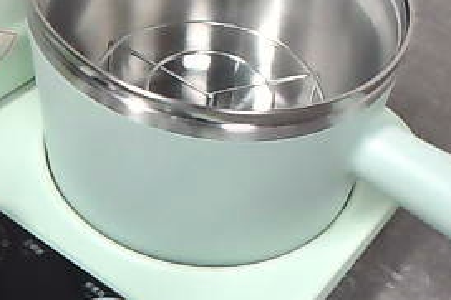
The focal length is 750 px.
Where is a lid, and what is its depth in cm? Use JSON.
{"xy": [193, 55], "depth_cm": 36.1}
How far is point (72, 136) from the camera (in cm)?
29.9
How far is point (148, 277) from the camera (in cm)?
32.2
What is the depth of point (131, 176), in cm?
29.3
